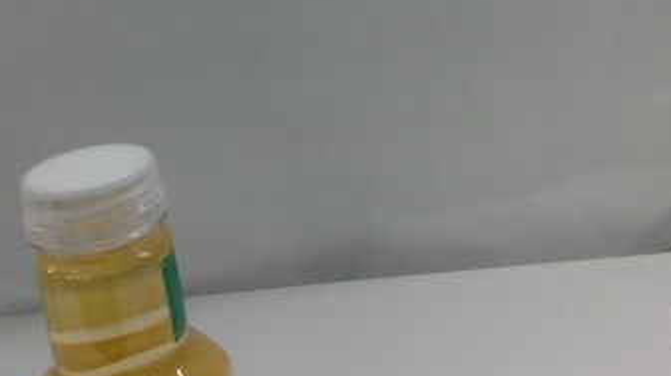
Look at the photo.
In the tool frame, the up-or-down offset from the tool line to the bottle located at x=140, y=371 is 3.6 inches down.
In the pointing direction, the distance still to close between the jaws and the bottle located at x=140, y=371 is 4.1 inches.
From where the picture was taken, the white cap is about 9.4 inches away.
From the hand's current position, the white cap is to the left.
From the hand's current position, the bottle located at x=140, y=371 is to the left.
